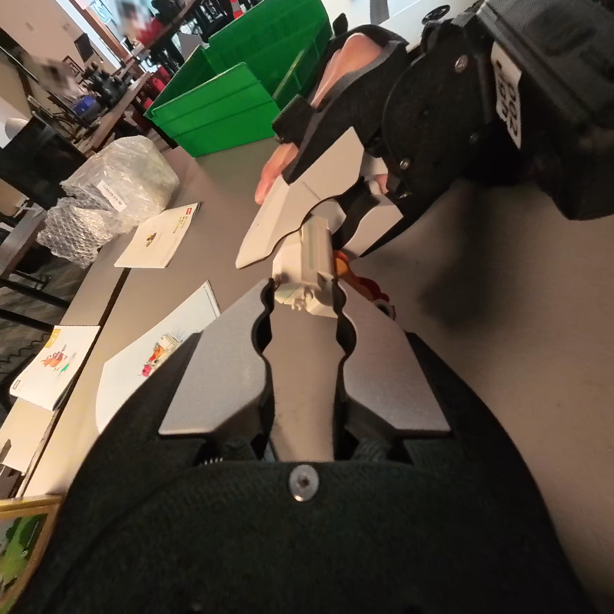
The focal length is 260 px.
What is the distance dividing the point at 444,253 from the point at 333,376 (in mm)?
129

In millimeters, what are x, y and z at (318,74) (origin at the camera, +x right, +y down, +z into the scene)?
(20, -393, 437)

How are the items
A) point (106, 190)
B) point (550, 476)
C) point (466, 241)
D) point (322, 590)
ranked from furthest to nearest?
point (106, 190)
point (466, 241)
point (550, 476)
point (322, 590)

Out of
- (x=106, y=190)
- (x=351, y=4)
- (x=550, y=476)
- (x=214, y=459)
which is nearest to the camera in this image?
(x=214, y=459)

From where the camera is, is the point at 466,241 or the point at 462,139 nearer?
the point at 462,139

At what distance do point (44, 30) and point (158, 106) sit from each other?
6.98 metres

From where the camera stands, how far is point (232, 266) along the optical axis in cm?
32.0

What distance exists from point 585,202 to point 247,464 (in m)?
0.13

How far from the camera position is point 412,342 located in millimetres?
90

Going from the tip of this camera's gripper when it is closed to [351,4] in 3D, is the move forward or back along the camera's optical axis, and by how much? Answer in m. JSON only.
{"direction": "forward", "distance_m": 0.659}

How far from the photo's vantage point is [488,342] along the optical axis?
0.530ft

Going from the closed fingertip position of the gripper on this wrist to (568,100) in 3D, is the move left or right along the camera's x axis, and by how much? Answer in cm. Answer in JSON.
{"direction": "right", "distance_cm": 8.0}

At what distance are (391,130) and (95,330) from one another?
48.4cm

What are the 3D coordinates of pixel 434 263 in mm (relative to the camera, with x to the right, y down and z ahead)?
(99, -34, 201)

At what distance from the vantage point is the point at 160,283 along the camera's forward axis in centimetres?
38.6

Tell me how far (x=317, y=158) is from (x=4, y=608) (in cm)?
44.8

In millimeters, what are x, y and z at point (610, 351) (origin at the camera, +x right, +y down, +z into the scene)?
(159, 23, 134)

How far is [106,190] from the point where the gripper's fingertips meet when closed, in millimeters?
498

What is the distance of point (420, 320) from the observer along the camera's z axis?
18.7cm

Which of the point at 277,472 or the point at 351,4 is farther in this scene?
the point at 351,4

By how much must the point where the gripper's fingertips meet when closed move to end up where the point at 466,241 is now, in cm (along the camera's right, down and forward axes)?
(12.2, -3.5, 4.4)

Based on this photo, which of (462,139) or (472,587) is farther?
(462,139)

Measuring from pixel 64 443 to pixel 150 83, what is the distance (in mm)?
5161

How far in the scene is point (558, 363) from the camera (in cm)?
14.2

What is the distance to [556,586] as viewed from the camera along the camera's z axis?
41 mm

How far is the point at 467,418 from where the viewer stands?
0.07 metres

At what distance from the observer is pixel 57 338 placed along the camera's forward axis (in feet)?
1.51
